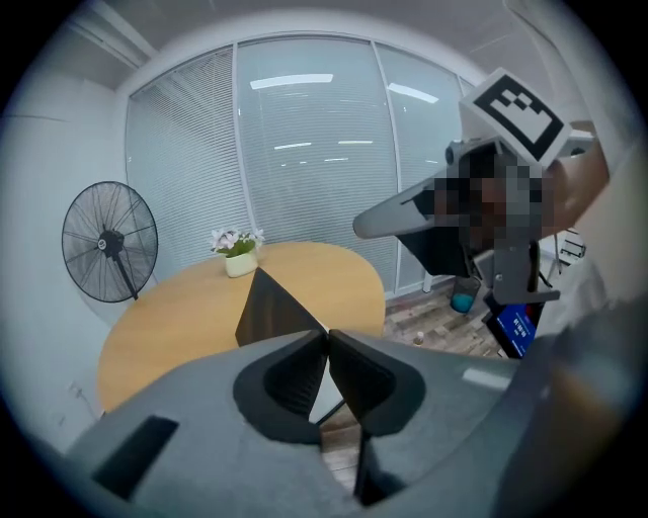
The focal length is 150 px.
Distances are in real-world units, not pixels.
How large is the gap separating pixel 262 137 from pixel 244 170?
0.25 metres

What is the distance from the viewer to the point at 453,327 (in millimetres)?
920

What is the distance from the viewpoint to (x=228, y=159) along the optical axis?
0.79 metres

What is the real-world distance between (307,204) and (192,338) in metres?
0.94

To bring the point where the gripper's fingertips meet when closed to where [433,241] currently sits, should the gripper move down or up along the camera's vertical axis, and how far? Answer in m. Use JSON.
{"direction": "up", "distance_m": 0.067}

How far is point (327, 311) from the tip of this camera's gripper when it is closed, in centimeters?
21.5

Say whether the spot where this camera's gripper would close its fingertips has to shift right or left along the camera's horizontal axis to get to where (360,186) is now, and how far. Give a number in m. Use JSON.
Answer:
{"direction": "right", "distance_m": 0.253}

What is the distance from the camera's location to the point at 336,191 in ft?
3.30

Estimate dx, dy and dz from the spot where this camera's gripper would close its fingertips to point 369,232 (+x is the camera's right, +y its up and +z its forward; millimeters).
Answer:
(32, 75, 24)

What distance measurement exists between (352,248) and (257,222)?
72.3cm

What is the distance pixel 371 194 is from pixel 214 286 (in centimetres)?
109.4

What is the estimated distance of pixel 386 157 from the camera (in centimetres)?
97.5

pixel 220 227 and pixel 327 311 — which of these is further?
pixel 220 227

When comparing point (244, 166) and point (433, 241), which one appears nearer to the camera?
point (433, 241)

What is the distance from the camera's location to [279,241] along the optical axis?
3.439 ft

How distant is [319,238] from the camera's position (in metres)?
1.10

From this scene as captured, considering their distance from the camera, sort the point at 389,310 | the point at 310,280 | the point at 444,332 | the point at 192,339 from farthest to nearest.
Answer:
the point at 389,310
the point at 444,332
the point at 310,280
the point at 192,339

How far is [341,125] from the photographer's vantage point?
850mm

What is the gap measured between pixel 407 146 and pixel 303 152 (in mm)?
822

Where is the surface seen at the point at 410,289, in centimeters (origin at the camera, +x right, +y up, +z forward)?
(86.9, -34.3, 140.4)

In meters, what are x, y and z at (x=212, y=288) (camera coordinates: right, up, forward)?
(-0.385, -0.113, 0.447)

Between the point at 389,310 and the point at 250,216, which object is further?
the point at 389,310

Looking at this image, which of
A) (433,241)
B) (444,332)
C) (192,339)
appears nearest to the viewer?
(433,241)

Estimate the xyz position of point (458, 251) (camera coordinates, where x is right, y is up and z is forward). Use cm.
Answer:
(11.5, 0.4, 10.7)

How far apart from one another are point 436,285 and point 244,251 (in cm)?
181.9

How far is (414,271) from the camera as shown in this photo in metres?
1.36

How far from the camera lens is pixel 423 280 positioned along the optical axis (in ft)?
4.64
